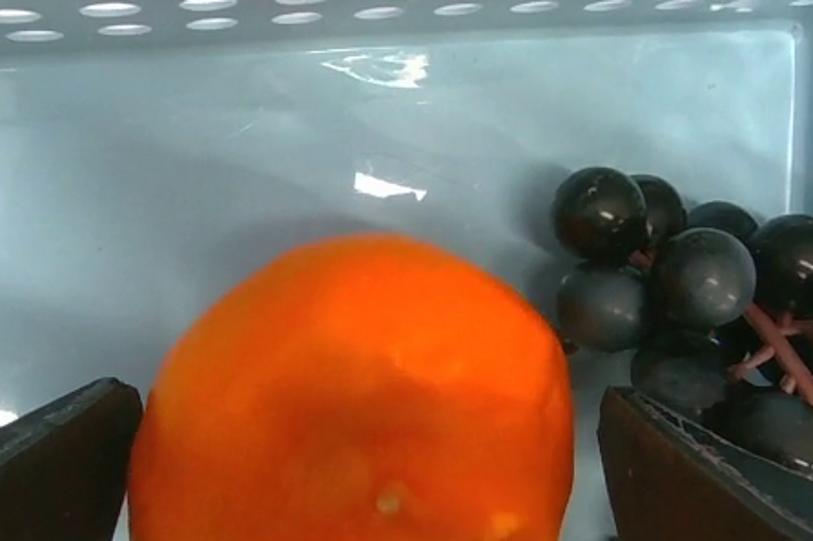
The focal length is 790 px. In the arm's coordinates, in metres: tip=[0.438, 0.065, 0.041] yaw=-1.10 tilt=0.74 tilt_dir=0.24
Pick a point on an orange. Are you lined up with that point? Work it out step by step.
Orange: at (349, 483)
Spot straight below the gripper: (364, 400)
Error right in the picture ≈ -0.008 m
Error up in the picture ≈ -0.004 m
Picture right, in the arm's axes = (cos(yaw), sin(yaw)) = (cos(-1.10), sin(-1.10)) = (0.454, -0.891)
Picture up, in the arm's axes = (-sin(yaw), cos(yaw)) = (0.891, 0.454)
Move = error right · picture right + error up · picture up = -0.008 · (0.454, -0.891) + (-0.004) · (0.891, 0.454) = (-0.007, 0.005) m
Goal = tip + move = (0.438, 0.065) + (-0.007, 0.005) = (0.431, 0.070) m
Distance to move = √((-0.007)² + 0.005²) = 0.009 m
Lined up (within 0.02 m)? 0.009 < 0.02, so yes
